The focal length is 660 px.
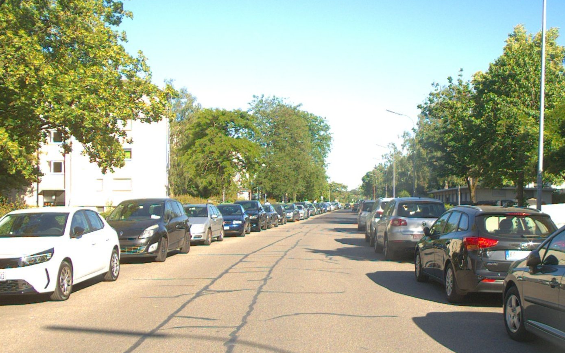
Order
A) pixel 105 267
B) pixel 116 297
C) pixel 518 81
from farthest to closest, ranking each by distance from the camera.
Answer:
pixel 518 81
pixel 105 267
pixel 116 297

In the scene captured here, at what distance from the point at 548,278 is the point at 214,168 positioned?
64564 millimetres

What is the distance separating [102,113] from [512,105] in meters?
15.9

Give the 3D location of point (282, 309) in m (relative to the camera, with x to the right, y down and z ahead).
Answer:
(0.01, 1.82, 9.35)

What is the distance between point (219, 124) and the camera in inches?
2542

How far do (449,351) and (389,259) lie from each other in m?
10.5

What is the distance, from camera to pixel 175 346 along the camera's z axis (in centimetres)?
715

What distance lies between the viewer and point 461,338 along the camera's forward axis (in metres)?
7.57

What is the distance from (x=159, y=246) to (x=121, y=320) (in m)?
7.91

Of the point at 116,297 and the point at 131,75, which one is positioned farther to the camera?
the point at 131,75

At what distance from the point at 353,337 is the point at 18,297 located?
522 centimetres

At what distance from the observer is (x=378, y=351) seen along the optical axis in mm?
6869

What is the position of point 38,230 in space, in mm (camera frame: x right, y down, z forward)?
(-4457, 952, 12137)

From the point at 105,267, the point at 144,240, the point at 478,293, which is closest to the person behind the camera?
the point at 478,293

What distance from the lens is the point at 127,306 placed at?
401 inches

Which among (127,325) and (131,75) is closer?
(127,325)

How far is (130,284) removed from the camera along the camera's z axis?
42.7ft

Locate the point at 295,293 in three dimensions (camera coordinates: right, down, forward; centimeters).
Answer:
(22, 191, 1125)

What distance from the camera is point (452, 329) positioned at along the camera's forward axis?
814 centimetres

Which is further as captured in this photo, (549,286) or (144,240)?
(144,240)

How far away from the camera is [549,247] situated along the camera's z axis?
6.86 metres

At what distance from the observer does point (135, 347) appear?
23.3 feet

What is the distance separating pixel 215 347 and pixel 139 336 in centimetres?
119
